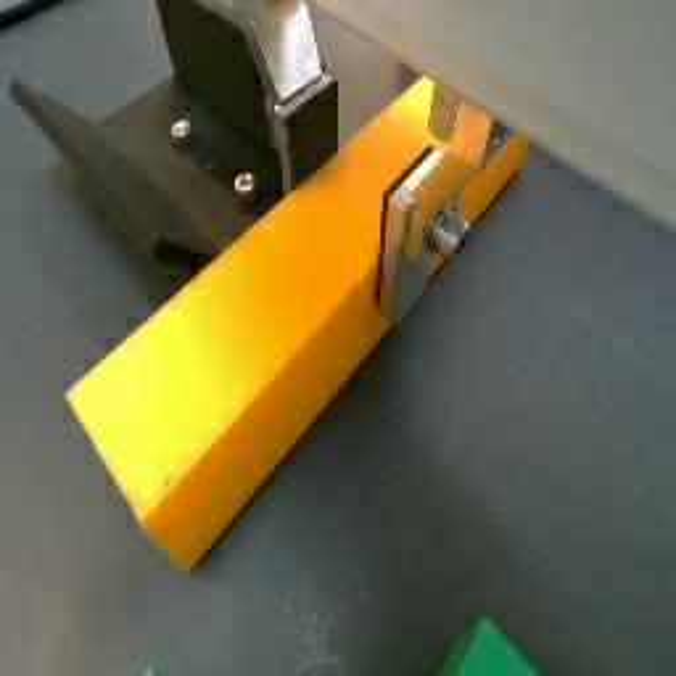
Q1. Length of the straight line joining pixel x=331, y=183 and pixel x=109, y=320?
1) 68mm
2) 103mm
3) 45mm
A1. 2

Q2. How far away does pixel x=273, y=629 sit from the point where this was shot?
1) 184mm
2) 77mm
3) 119mm
A2. 3

Q3. Is it the case that pixel x=326, y=642 is closer to the camera than pixel x=109, y=320?
1) Yes
2) No
A3. 1

Q4. If you measured straight from pixel x=19, y=56 to pixel x=273, y=629 with a ruler, what would you get?
1) 611mm
2) 168mm
3) 321mm
A4. 3

Q5. Quick one: how much further out is pixel x=19, y=56 than pixel x=418, y=389?
1) 122mm
2) 59mm
A5. 1

Q6. Length of the straight line joining pixel x=120, y=310 and pixel x=418, y=389?
1) 88mm
2) 125mm
A6. 2

Q7. Which one's further back, pixel x=120, y=310 or pixel x=331, y=183?
1) pixel x=331, y=183
2) pixel x=120, y=310
A7. 2

